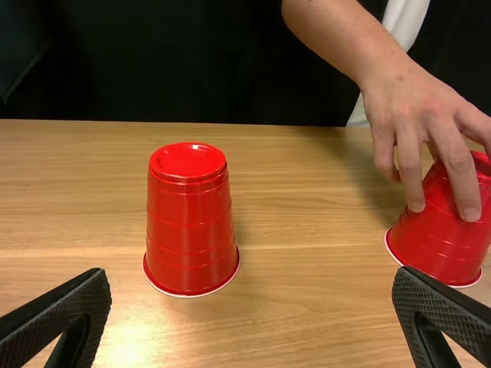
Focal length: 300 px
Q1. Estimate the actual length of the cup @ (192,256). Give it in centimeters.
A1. 13.5

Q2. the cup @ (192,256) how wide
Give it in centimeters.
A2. 6.9

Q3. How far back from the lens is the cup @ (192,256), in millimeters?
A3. 248

